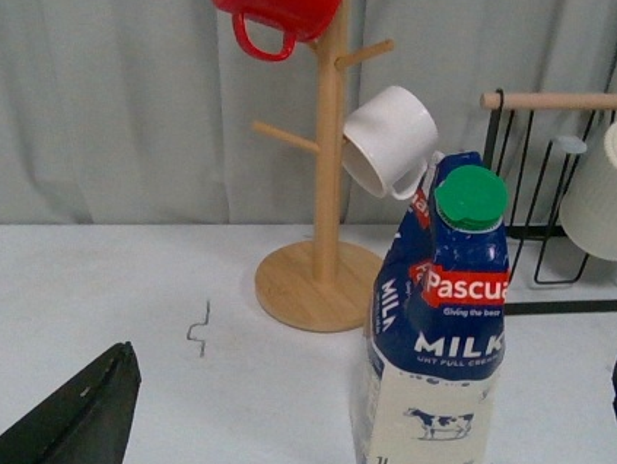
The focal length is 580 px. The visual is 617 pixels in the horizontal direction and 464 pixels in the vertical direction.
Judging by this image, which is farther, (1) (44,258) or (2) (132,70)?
(1) (44,258)

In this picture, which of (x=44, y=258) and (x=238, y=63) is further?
(x=44, y=258)

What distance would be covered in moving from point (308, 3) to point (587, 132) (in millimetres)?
315

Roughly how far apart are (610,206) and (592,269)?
0.13 m

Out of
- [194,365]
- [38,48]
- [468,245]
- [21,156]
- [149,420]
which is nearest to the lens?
[468,245]

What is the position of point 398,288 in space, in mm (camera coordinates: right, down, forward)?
(50, 31, 325)

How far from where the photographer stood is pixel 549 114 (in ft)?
1.73

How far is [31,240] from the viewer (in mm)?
606

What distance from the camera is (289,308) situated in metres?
0.49

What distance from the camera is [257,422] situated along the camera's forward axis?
409mm

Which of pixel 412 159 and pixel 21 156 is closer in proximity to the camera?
pixel 412 159

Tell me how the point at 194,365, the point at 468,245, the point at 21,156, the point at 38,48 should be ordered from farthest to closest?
the point at 21,156, the point at 38,48, the point at 194,365, the point at 468,245

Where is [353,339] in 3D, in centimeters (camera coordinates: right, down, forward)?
(3.7, 8.8, 48.2)

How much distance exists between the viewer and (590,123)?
0.52 m

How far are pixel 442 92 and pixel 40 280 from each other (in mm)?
413

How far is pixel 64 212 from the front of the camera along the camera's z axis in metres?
0.62

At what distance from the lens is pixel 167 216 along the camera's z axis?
0.62 m

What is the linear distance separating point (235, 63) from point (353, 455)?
32.8 cm

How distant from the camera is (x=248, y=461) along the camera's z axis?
38.1 cm

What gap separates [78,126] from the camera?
1.748 ft

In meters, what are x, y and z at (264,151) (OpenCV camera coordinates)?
(-0.042, -0.078, 0.558)

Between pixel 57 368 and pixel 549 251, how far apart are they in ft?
1.51

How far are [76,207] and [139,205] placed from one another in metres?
0.07
